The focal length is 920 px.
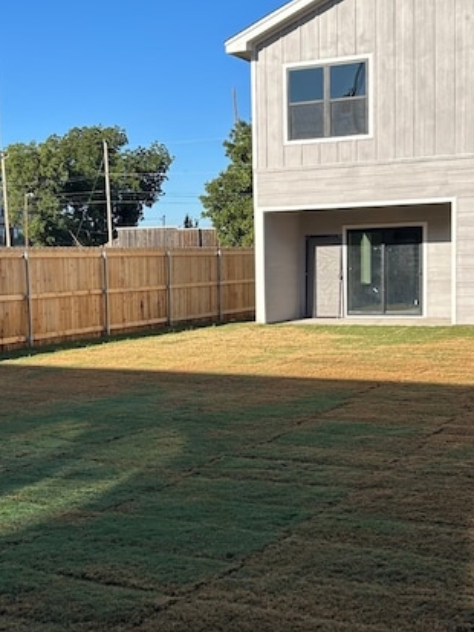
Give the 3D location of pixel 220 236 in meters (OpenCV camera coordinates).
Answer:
(-0.70, -3.45, 40.04)

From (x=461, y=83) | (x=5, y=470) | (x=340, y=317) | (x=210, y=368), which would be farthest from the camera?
(x=340, y=317)

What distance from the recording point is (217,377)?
38.4 feet

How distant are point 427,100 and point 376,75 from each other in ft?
3.85

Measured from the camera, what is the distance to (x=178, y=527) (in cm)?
509

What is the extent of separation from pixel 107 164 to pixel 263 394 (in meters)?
51.9

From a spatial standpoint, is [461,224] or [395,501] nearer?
[395,501]

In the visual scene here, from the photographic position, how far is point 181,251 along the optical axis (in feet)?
66.7

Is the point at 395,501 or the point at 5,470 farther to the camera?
the point at 5,470

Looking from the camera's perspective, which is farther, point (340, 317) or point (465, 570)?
point (340, 317)

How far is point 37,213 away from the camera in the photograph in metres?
63.6

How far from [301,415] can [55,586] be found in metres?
4.74

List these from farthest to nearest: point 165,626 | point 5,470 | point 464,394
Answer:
1. point 464,394
2. point 5,470
3. point 165,626

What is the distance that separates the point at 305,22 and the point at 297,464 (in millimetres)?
14227

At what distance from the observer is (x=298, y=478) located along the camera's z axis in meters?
6.17

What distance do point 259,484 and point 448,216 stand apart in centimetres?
1436

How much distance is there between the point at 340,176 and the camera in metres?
18.9

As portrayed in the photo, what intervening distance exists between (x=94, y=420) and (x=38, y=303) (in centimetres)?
808

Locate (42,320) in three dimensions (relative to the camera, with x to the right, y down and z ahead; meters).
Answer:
(-3.50, 0.09, 16.51)

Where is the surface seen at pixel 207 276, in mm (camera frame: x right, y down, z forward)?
(-693, -920, 21403)

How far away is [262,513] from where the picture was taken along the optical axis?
532 cm

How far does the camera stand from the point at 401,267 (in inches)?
786

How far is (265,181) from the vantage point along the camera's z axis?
19.6 meters
